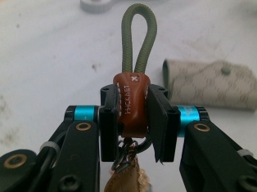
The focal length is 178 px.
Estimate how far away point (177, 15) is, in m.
0.33
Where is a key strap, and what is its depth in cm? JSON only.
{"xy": [132, 105], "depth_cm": 10.3}
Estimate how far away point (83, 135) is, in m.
0.07
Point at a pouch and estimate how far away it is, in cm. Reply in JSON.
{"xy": [215, 83], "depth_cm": 18.9}
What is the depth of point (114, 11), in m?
0.32
